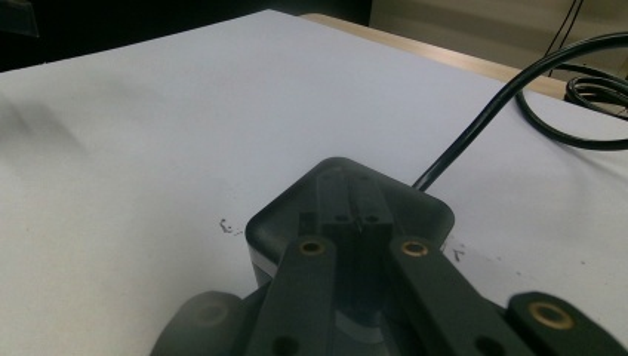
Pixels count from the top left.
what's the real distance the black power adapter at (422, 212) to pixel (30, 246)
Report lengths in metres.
approx 0.212 metres
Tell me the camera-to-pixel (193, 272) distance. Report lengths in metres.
Maybe 0.166 metres.
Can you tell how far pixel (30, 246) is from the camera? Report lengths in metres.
It's 0.180 metres away.
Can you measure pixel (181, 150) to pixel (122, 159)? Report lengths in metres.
0.043 metres or so.
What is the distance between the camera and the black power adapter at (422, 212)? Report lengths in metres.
Roughly 0.098 metres.
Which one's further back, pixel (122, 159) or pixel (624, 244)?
pixel (122, 159)
